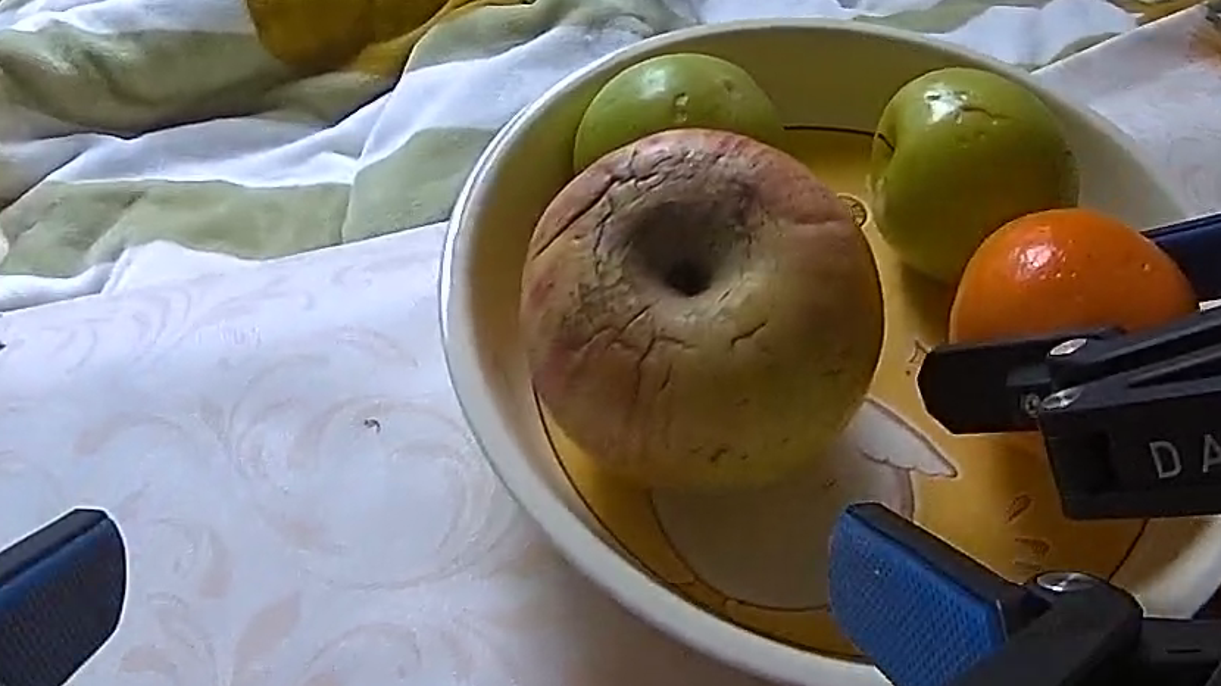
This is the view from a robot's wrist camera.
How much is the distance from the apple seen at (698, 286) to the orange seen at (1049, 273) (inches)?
Straight-line distance, the apple seen at (698, 286) to the orange seen at (1049, 273): 3 inches.
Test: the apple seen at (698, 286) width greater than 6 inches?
no
